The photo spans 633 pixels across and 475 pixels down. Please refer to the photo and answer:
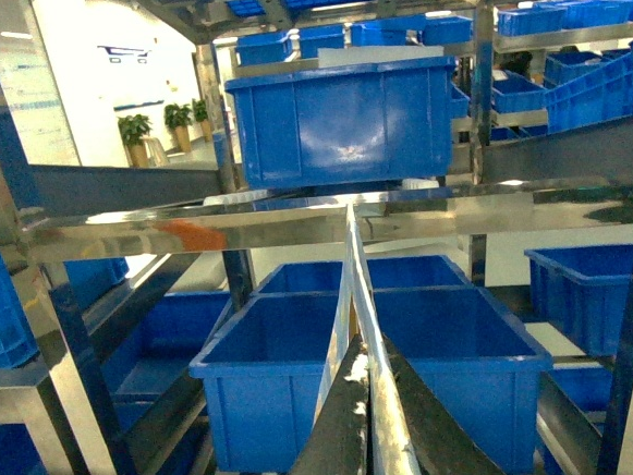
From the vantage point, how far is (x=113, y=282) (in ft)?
2.643

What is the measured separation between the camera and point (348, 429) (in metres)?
0.067

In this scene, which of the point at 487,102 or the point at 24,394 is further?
the point at 487,102

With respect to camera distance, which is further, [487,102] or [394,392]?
[487,102]

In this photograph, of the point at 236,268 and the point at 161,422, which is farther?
the point at 236,268

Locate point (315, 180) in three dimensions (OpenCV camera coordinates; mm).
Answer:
(0, -91, 697)

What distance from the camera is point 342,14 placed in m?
0.954

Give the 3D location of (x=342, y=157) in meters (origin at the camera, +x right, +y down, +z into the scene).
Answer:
(0.042, -0.125, 0.686)

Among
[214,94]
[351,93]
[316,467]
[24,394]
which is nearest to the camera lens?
[316,467]

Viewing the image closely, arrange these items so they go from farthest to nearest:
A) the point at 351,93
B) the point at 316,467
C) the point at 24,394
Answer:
the point at 351,93
the point at 24,394
the point at 316,467

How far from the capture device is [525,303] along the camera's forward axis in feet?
3.815

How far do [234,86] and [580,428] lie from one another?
707 millimetres

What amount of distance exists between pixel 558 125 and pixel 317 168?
0.587 m

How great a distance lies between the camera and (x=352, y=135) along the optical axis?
2.221ft

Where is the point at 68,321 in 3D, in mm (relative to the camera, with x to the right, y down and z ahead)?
(-278, 95, 495)

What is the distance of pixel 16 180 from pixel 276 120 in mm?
362

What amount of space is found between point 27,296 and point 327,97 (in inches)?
18.48

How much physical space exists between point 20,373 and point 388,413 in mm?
632

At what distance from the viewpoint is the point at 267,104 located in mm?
684

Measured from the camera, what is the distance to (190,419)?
31.77 inches

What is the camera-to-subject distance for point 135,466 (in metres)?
0.591

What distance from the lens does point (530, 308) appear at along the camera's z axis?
3.785 feet

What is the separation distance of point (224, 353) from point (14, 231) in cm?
34.9
